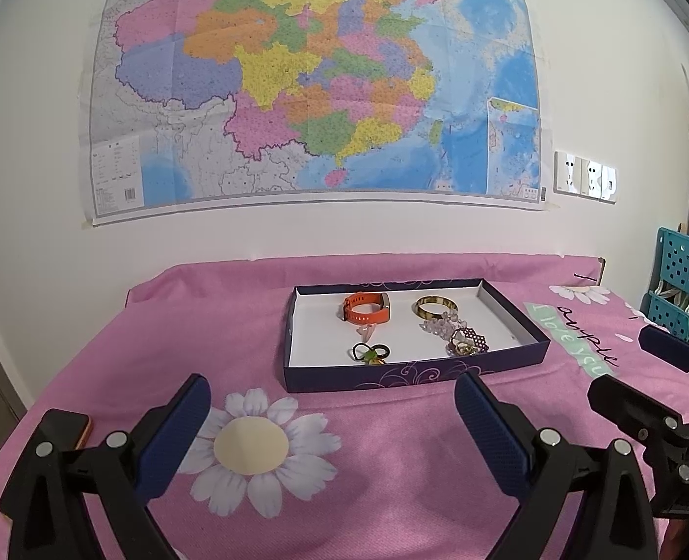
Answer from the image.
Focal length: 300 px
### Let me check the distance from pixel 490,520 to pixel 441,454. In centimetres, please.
Approximately 7.2 centimetres

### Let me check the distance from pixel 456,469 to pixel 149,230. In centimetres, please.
Approximately 58.9 centimetres

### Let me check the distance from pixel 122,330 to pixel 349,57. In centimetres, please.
Approximately 55.4 centimetres

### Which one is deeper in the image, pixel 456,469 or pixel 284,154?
Pixel 284,154

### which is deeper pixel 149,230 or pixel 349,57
Pixel 149,230

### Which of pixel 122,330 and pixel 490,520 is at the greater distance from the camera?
Pixel 122,330

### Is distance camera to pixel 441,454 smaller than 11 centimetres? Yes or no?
No

